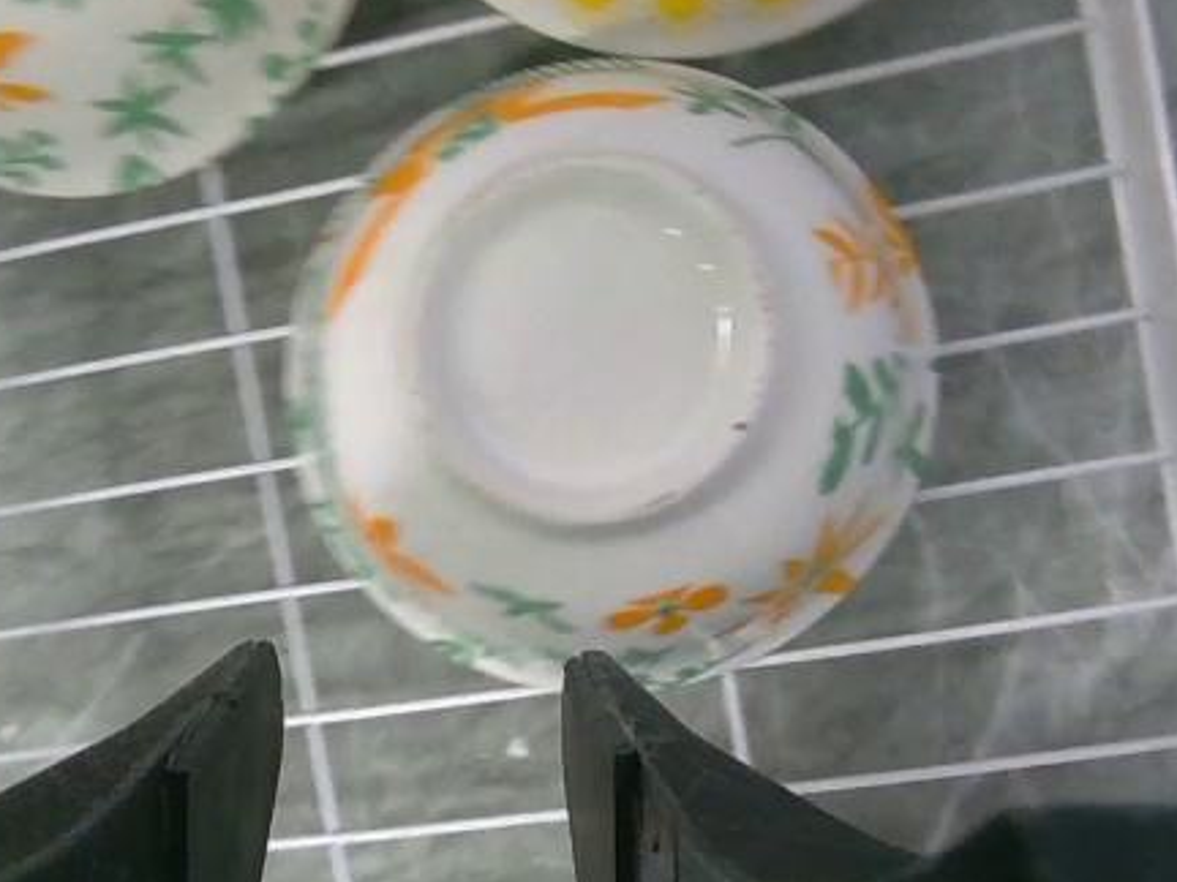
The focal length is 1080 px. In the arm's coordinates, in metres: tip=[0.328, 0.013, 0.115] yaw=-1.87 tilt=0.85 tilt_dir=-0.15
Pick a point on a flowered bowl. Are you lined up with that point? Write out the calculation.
Flowered bowl: pixel (614, 385)
Where the gripper would land if lowered straight down: (467, 636)
Offset right in the image ≈ 0.023 m
Offset up in the image ≈ 0.040 m
Image right, in the arm's axes = (cos(yaw), sin(yaw)) = (cos(-1.87), sin(-1.87)) = (-0.295, -0.956)
Image up, in the arm's axes = (-sin(yaw), cos(yaw)) = (0.956, -0.295)
Move = offset right × image right + offset up × image up = 0.023 × (-0.295, -0.956) + 0.040 × (0.956, -0.295) = (0.031, -0.034) m
Goal = tip + move = (0.328, 0.013) + (0.031, -0.034) = (0.359, -0.021) m
Distance to move = √(0.031² + (-0.034)²) = 0.046 m
Lined up (within 0.02 m)? 0.046 ≥ 0.02, so no
